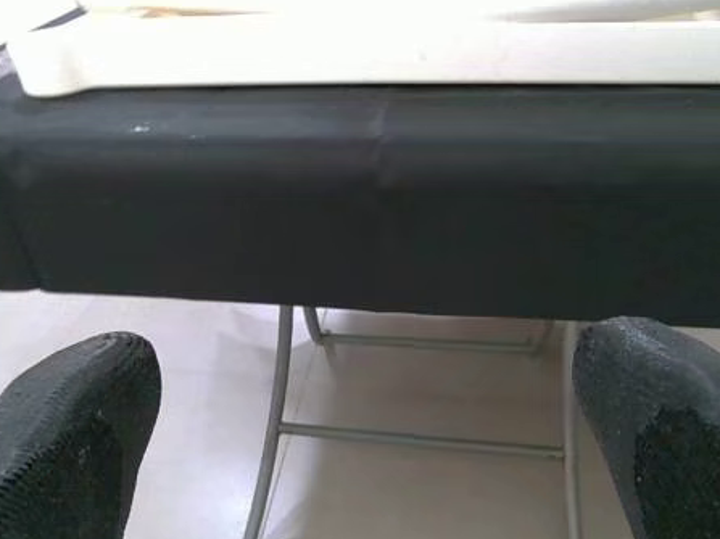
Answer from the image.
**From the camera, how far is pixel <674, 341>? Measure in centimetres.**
8.6 centimetres

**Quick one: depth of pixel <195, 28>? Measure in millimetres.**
443 millimetres

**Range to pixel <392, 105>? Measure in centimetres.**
41.4 centimetres

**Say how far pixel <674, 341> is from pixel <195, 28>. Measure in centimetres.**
42.5 centimetres

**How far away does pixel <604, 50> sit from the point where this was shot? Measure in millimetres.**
419 millimetres

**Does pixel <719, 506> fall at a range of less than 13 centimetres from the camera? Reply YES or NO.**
YES

